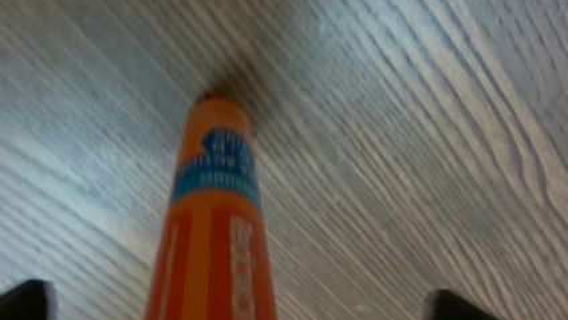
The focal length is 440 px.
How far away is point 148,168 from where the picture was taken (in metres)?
0.180

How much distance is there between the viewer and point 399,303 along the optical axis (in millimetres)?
233

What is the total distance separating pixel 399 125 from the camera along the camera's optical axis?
0.186 meters

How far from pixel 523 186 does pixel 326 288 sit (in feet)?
0.335

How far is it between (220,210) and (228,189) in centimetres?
1.0

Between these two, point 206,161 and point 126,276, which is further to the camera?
point 126,276

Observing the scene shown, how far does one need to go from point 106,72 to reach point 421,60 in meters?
0.122

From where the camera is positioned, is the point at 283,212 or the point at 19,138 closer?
the point at 19,138

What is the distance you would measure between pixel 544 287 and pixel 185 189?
20.8cm

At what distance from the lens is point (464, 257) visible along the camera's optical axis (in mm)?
223

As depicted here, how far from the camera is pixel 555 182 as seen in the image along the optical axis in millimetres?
208

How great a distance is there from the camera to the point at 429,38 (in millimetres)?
170

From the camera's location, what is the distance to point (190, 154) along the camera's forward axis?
0.134 meters

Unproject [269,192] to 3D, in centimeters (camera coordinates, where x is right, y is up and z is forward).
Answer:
(-0.7, -1.4, 19.3)

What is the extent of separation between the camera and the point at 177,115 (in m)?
0.172

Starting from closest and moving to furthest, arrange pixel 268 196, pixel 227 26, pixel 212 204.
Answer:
pixel 212 204, pixel 227 26, pixel 268 196

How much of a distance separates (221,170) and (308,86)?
65 millimetres

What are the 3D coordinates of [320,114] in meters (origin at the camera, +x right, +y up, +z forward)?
(0.014, 0.019, 0.179)

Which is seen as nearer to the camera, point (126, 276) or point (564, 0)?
point (564, 0)

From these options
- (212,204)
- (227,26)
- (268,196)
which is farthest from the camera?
(268,196)

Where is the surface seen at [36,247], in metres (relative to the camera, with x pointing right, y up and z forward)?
(-0.116, -0.041, 0.192)

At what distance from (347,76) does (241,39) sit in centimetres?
4.4

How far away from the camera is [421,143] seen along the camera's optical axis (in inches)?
7.51
